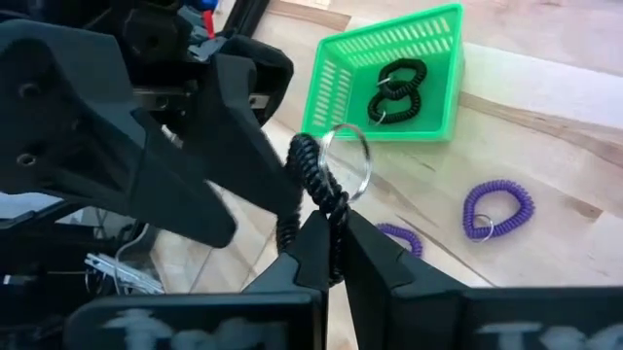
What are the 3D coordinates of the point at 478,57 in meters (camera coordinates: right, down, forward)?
(0.155, -0.107, 0.290)

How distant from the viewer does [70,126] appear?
0.101 metres

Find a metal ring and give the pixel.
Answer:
(348, 155)

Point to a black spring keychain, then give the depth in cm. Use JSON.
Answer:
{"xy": [311, 170], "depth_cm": 11.0}

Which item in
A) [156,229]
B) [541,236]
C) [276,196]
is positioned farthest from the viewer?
[156,229]

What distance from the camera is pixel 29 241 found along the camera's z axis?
49.5 centimetres

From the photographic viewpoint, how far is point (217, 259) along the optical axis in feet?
1.589

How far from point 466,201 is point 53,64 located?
10.98 inches

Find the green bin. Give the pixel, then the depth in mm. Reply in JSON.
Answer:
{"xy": [390, 67], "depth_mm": 334}

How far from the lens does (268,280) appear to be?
62mm

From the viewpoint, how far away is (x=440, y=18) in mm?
268

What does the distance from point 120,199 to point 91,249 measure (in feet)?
1.898

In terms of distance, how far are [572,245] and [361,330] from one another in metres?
0.223

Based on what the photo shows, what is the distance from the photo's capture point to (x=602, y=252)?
21.1 cm

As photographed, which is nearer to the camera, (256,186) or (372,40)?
(256,186)

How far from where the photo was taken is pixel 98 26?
11.5cm

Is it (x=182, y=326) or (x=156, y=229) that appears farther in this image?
(x=156, y=229)

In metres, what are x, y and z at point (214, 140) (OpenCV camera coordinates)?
(-0.043, -0.015, 0.143)

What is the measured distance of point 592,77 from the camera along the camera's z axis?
0.232m

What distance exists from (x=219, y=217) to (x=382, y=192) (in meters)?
0.253
